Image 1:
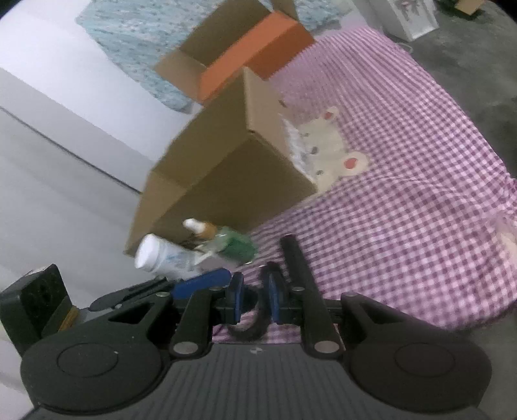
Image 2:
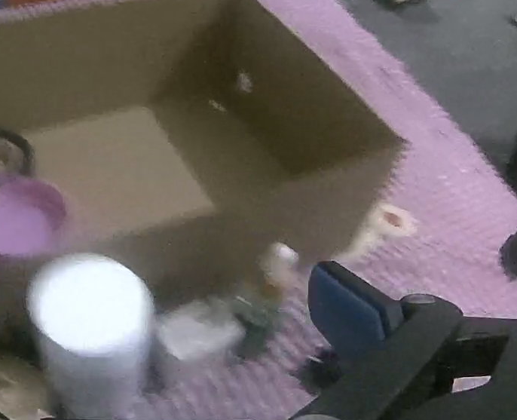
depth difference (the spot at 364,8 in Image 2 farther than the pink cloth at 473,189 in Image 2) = 48.8 inches
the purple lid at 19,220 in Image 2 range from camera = 14.6 inches
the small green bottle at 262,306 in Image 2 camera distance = 12.4 inches
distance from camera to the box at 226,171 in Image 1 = 9.3 inches
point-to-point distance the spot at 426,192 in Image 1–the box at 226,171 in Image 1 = 7.6 inches
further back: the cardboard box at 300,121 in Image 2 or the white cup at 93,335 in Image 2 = the cardboard box
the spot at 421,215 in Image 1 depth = 6.9 inches
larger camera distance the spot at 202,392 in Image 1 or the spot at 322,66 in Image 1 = the spot at 322,66 in Image 1
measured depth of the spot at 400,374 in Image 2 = 3.1 inches
